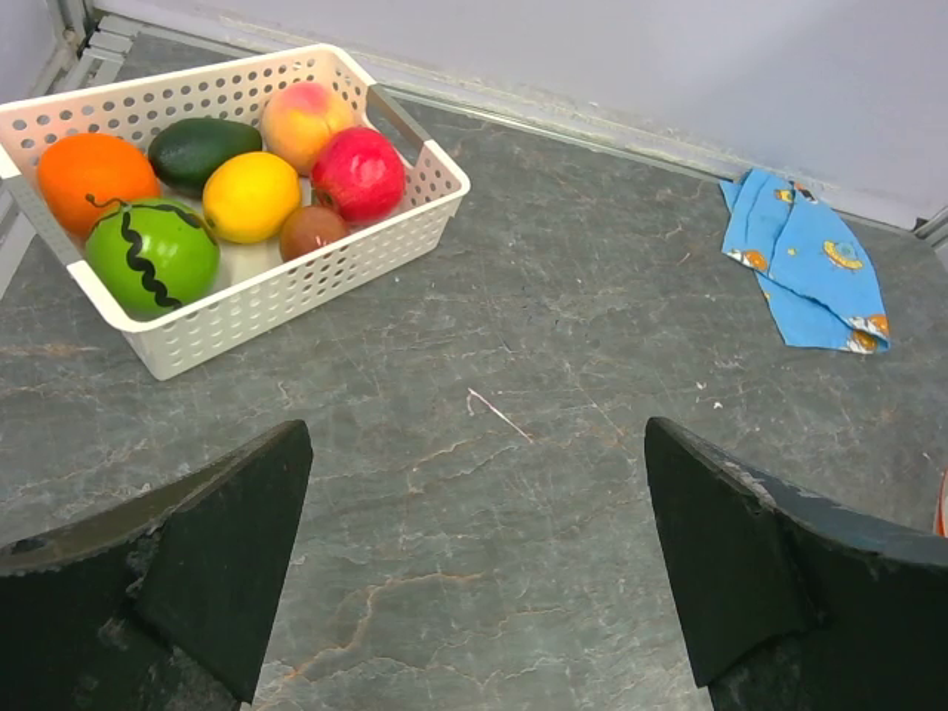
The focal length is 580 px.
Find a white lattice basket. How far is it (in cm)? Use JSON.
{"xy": [261, 292], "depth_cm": 39.7}
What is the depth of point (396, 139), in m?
0.62
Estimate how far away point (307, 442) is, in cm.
14.8
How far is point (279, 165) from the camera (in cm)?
46.6
